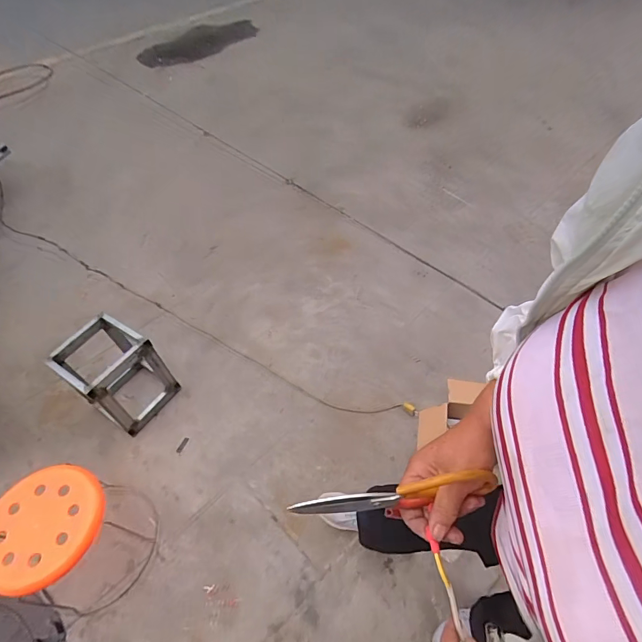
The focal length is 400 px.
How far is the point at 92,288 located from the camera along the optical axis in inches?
77.14

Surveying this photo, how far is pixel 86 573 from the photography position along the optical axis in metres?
1.22

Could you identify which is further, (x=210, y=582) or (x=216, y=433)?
(x=216, y=433)

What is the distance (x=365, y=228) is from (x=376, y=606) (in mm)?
1651

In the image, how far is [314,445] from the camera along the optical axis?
1.42m

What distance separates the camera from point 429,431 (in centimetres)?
137.1

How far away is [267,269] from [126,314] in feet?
2.17

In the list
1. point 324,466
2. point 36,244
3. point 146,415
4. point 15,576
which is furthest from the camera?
point 36,244

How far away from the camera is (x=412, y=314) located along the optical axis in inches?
68.81

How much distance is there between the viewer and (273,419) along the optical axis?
1485 millimetres

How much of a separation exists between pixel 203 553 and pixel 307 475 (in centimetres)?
37.7

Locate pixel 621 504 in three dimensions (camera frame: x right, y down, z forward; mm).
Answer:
(152, 92, 197)

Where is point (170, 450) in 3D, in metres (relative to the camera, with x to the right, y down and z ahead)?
(-0.527, 0.455, 1.451)

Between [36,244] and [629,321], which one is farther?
[36,244]

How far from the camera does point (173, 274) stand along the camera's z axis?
2.06 m

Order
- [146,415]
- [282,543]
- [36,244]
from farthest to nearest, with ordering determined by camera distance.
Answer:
[36,244] > [146,415] > [282,543]

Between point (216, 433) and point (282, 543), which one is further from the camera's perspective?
point (216, 433)

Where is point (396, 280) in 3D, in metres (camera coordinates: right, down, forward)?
(0.355, -0.191, 1.863)

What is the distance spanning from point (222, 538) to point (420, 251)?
148.5 centimetres

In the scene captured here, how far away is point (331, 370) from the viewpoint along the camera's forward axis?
1609mm

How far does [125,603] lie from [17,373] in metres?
1.17

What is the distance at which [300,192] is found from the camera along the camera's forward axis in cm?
243.7

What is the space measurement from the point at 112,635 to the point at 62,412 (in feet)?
2.61
